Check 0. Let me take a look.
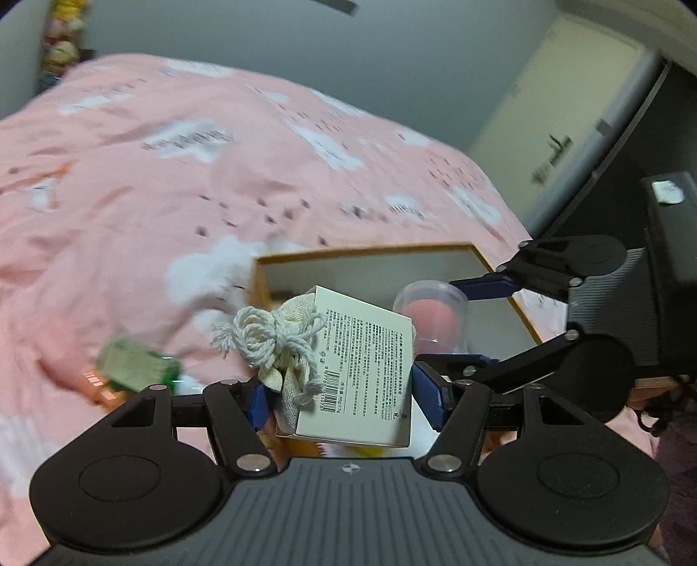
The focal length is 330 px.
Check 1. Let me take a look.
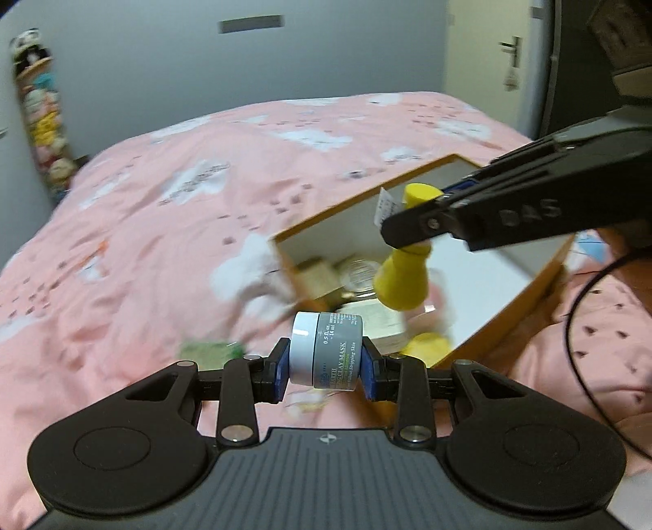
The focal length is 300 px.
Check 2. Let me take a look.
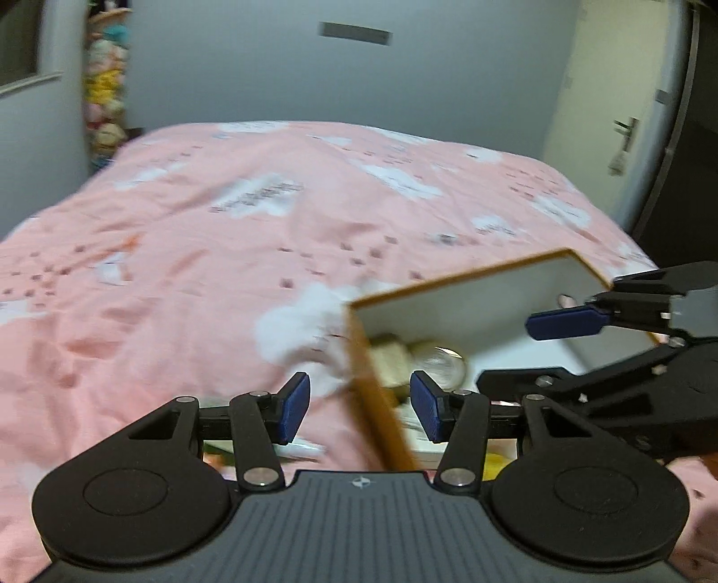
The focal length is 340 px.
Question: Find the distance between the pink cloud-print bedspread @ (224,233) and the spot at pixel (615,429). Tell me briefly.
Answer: Roughly 55.8 centimetres in a straight line.

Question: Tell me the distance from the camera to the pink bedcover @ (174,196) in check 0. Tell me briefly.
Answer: Maybe 37.4 centimetres.

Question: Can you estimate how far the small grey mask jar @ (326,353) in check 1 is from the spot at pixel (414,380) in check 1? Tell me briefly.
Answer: Somewhere around 5.0 centimetres.

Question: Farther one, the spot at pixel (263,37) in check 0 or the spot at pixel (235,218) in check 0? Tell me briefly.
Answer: Looks like the spot at pixel (263,37) in check 0.

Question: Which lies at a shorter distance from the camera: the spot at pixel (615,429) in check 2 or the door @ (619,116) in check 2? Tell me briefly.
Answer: The spot at pixel (615,429) in check 2 is closest.

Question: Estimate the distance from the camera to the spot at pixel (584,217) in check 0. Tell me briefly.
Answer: I'd estimate 175.3 centimetres.

